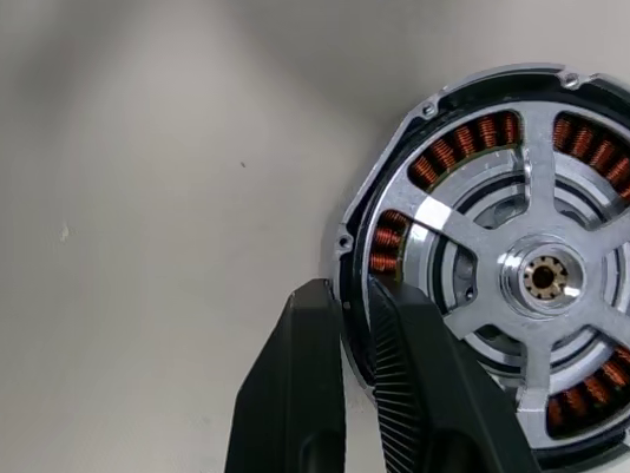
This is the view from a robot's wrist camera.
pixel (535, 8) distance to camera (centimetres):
14.1
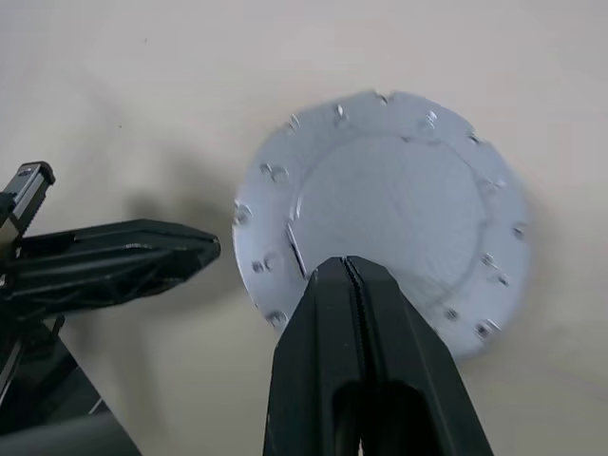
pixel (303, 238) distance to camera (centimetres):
10.5
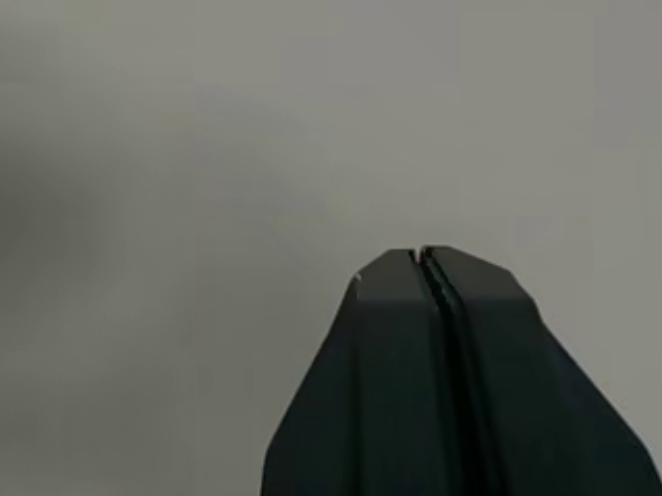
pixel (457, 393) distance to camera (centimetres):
7.1
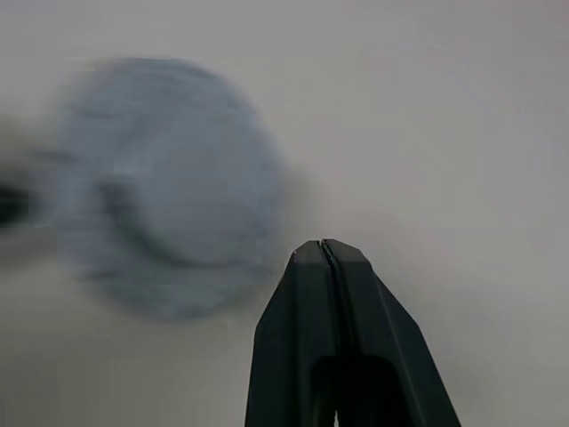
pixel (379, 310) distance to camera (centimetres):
6.4
